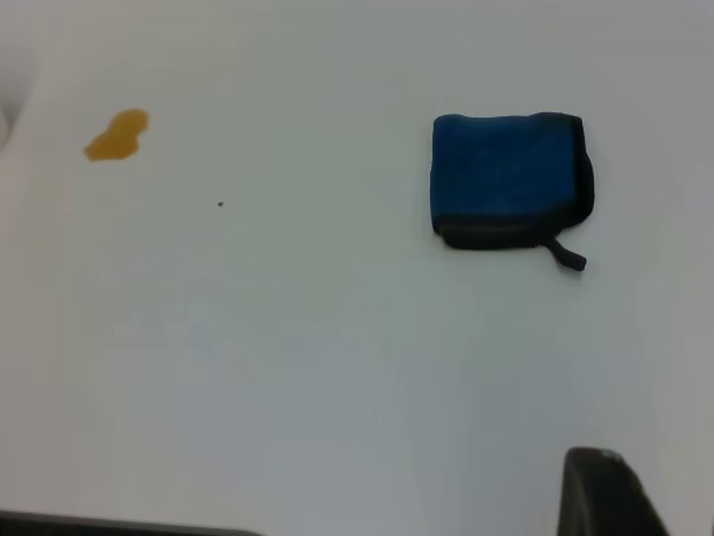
- Pick the nearer of pixel (x=346, y=98) and pixel (x=535, y=324).
- Pixel (x=535, y=324)
- Find out if the rag is farther than 70 cm from the camera
- No
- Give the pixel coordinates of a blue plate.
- I can't see the blue plate here.
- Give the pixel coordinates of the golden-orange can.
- The camera can't see the golden-orange can from here.
